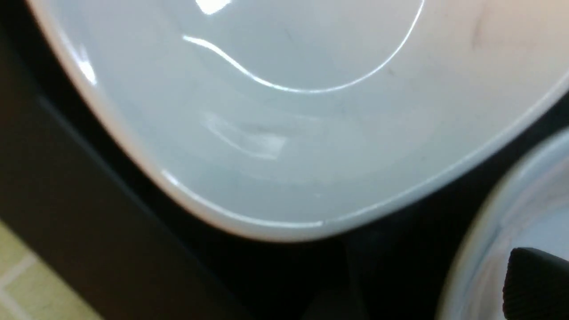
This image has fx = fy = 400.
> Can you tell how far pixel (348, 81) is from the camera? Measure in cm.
~12.1 cm
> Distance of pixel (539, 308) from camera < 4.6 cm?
no
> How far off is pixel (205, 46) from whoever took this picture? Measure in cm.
~11.7 cm
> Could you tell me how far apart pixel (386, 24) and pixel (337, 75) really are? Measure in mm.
~21 mm
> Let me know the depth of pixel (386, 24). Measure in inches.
~4.7 in
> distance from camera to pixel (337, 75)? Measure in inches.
~4.7 in
